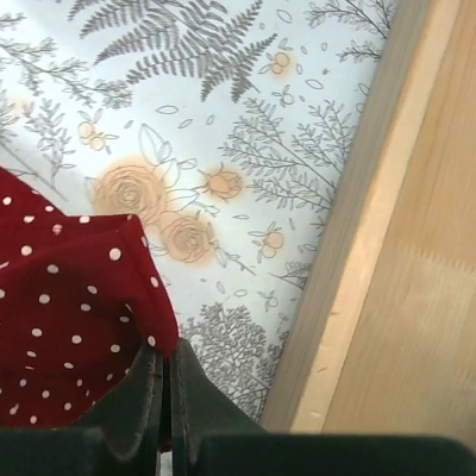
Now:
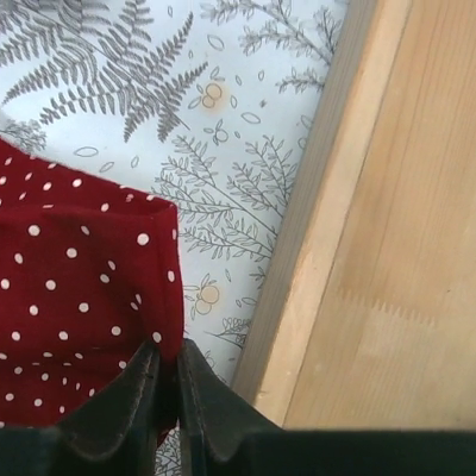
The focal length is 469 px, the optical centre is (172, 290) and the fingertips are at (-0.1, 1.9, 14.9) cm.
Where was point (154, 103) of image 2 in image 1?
[229, 68]
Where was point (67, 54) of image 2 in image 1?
[152, 22]
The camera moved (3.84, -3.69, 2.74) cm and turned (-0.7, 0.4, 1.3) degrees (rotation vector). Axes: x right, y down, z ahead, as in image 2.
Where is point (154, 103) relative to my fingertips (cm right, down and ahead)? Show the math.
Same point in image 1: (229, 68)
Lens distortion: small
With the camera's turn undone = (229, 68) rotated by (0.7, -0.4, -1.3) degrees = (221, 60)
Parallax in x = 221 - 154 = 67 px
Pixels from centre = 221 - 172 = 49 px
Depth = (focal length * move right - pixels from centre * move ahead) / parallax = (469 * 3.84 - 49 * 2.74) / 67 = (1800.96 - 134.26) / 67 = 1666.7 / 67 = 24.9 cm
Right of the camera = (x - centre x) * depth / focal length = (154 - 172) * 24.9 / 469 = -1.0 cm
Down from the camera = (y - centre y) * depth / focal length = (103 - 290) * 24.9 / 469 = -9.9 cm
From the fingertips = (right, down, depth) - fingertips = (-1.0, -9.9, 24.9) - (-0.1, 1.9, 14.9) = (-0.9, -11.8, 10.0) cm
Between the fingers? no
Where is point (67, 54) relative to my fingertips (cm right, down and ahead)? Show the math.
Same point in image 1: (152, 22)
Lens distortion: small
With the camera's turn undone = (152, 22) rotated by (0.7, -0.4, -1.3) degrees = (142, 15)
Parallax in x = 142 - 67 = 75 px
Pixels from centre = 142 - 172 = -30 px
Depth = (focal length * move right - pixels from centre * move ahead) / parallax = (469 * 3.84 - (-30) * 2.74) / 75 = (1800.96 - (-82.2)) / 75 = 1883.16 / 75 = 25.1 cm
Right of the camera ≈ -5.7 cm
Down from the camera ≈ -12.8 cm
From the fingertips = (right, down, depth) - fingertips = (-5.7, -12.8, 25.1) - (-0.1, 1.9, 14.9) = (-5.6, -14.7, 10.2) cm
Between the fingers? no
